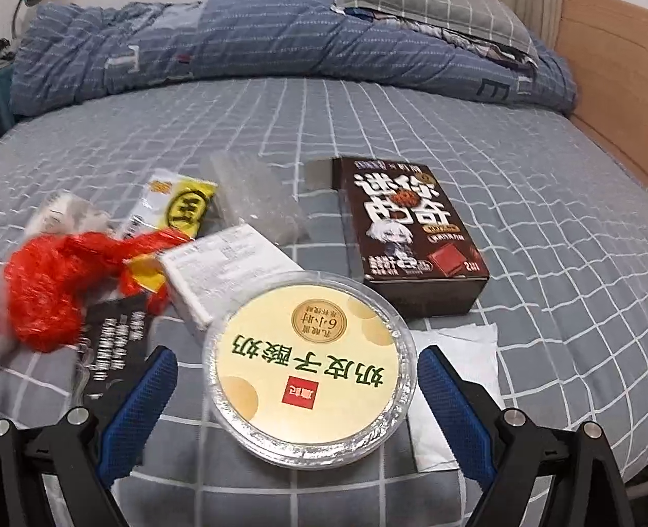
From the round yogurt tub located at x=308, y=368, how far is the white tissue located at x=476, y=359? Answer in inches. about 5.2 inches
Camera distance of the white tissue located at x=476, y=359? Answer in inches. about 7.4 inches
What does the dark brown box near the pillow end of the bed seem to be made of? It seems to be made of printed cardboard.
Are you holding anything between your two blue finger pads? No, nothing is gripped.
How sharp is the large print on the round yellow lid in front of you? Clear and readable
